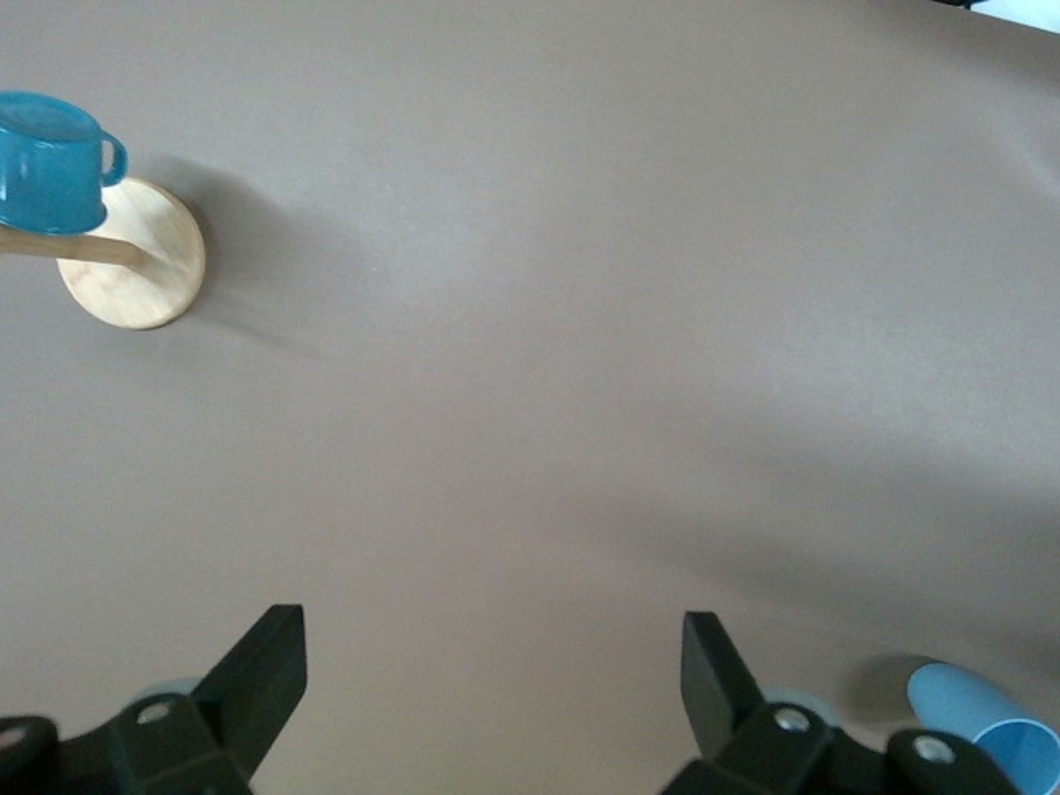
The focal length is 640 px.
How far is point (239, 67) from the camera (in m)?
0.548
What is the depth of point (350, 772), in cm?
64.3
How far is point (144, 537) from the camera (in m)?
0.615
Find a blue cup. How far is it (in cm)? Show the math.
Position in the image: (53, 178)
Edge pixels: (63, 101), (63, 234)
Apparent size = 234 - 101 = 133 px
True size ~ 8.8 cm
Depth = focal length * true size / apparent size = 640 * 8.8 / 133 = 42.3 cm
